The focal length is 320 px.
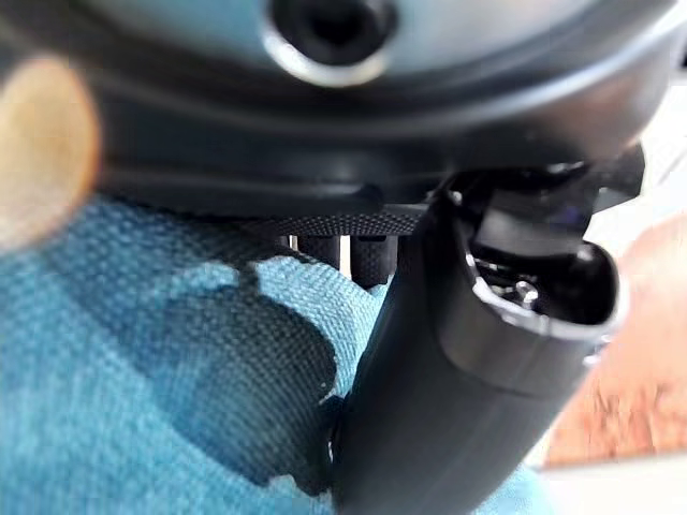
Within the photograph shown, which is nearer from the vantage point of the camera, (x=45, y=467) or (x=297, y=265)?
(x=45, y=467)

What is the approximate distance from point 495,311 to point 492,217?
19mm

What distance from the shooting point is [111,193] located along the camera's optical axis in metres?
0.064

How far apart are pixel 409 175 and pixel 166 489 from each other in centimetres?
8.0

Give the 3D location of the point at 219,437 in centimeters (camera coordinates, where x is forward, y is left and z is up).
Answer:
(7.4, 3.2, -3.8)

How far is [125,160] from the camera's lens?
0.193 feet

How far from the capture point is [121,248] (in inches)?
2.56

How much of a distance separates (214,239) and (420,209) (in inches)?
2.01

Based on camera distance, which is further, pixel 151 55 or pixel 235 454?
pixel 235 454

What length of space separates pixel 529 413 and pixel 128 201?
97 mm

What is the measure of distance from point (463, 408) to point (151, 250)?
0.074 metres

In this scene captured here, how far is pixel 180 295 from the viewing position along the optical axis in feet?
0.230

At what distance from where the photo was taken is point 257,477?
0.079m

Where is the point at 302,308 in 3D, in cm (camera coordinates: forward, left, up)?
(8.6, 1.5, -1.0)

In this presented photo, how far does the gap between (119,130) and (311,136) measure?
0.108 feet

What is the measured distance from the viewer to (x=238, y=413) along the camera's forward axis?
0.249 ft

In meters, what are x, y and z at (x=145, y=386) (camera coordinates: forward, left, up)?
(0.065, 0.043, -0.023)

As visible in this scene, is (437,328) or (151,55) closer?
(151,55)

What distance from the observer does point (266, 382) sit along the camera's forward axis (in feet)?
0.264

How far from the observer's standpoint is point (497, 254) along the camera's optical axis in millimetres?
69

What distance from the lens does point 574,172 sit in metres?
0.062
